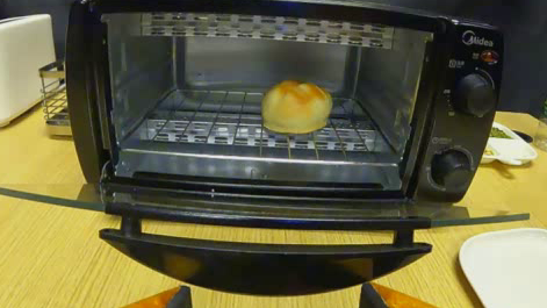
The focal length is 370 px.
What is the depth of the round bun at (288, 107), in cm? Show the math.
Real span ~ 6.5 cm
Opposite edges: (261, 107), (331, 107)
Apparent span = 331 - 261 = 70 px
Distance from the camera = focal length * real span / apparent span = 370 * 6.5 / 70 = 34.4 cm
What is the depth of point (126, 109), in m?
0.307
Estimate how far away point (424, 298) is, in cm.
21.6
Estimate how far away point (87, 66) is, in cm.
24.3
